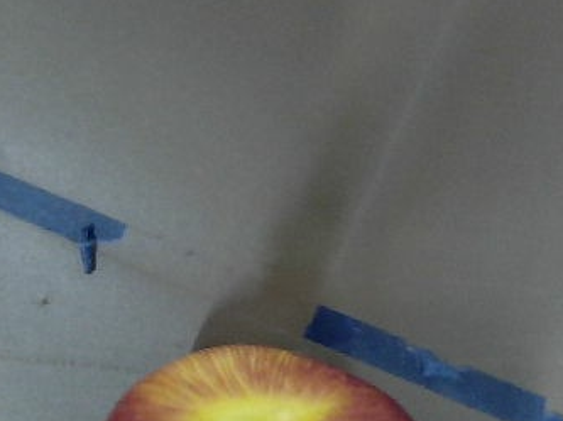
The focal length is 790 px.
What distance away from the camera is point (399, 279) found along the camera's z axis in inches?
7.46

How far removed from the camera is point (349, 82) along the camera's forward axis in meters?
0.177

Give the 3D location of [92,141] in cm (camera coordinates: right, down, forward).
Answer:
(-4.6, -1.7, 18.7)

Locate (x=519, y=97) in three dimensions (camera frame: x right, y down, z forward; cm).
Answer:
(5.2, -2.5, 17.4)

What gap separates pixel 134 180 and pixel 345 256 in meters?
0.054

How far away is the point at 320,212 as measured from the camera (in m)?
0.187

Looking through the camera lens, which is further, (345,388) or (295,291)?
(295,291)

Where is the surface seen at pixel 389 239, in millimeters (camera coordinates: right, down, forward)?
(25, 7, 187)

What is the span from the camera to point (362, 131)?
0.180 m

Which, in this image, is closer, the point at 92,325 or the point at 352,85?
the point at 352,85

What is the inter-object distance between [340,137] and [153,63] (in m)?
0.047

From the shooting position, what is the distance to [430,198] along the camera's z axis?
18.3cm

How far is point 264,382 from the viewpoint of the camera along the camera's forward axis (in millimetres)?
172

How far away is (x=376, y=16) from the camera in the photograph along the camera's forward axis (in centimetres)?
17.2

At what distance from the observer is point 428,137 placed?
17.8cm

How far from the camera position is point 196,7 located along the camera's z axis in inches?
6.90

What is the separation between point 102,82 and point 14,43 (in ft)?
0.076

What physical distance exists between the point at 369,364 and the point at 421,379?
0.013 m

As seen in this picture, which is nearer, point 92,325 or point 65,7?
point 65,7

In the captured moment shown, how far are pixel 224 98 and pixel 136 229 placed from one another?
0.131 feet

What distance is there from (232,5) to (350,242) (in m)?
0.062
